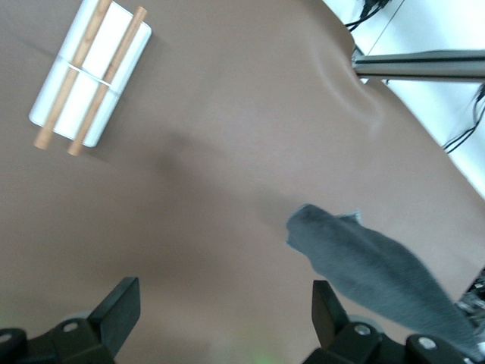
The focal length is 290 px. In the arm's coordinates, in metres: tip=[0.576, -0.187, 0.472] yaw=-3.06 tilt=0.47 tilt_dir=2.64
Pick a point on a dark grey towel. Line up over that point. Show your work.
Dark grey towel: pixel (367, 265)
Where the gripper would land: (144, 144)
Gap right in the image: about 0.129 m
Gap up in the image: about -0.031 m
Image right, in the arm's axes = (cos(yaw), sin(yaw)) = (cos(-3.06), sin(-3.06)) = (-0.997, -0.082)
Image up, in the arm's axes = (-sin(yaw), cos(yaw)) = (0.082, -0.997)
Move = gap right * image right + gap up * image up = 0.129 * (-0.997, -0.082) + (-0.031) * (0.082, -0.997) = (-0.131, 0.020) m
Target = tip + move = (0.576, -0.187) + (-0.131, 0.020) = (0.445, -0.167) m
Distance to move = sqrt((-0.131)^2 + 0.020^2) = 0.133 m
Lined up before the move (within 0.02 m)? 0.133 >= 0.02, so no
